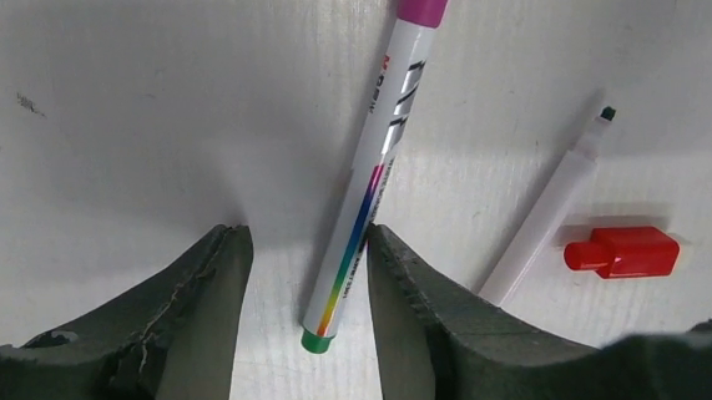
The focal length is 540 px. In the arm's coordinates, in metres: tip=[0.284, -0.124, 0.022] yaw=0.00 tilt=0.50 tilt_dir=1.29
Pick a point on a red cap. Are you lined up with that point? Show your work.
Red cap: pixel (622, 251)
Spot straight below the gripper: (301, 221)
Offset right in the image ~ 0.098 m
Offset up in the image ~ -0.015 m
Image right, in the arm's axes = (cos(yaw), sin(yaw)) = (cos(0.00), sin(0.00)) = (1.000, 0.000)
Image up, in the arm's axes = (-sin(yaw), cos(yaw)) = (0.000, 1.000)
Move = offset right * image right + offset up * image up = 0.098 * (1.000, 0.000) + (-0.015) * (0.000, 1.000) = (0.098, -0.015) m
New position = tip + move = (0.284, -0.124) + (0.098, -0.015) = (0.382, -0.139) m
Length of the move = sqrt(0.098**2 + (-0.015)**2) = 0.099 m
Lined up (within 0.02 m)? 0.099 >= 0.02, so no
